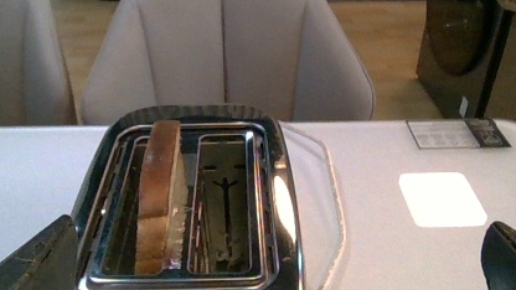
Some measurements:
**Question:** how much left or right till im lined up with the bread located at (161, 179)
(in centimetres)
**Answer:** My estimate is 5.6 cm to the left.

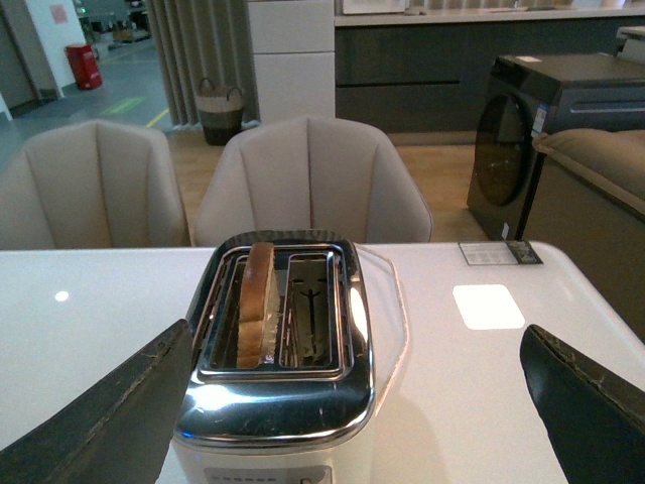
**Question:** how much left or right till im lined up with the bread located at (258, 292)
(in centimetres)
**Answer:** My estimate is 5.8 cm to the left.

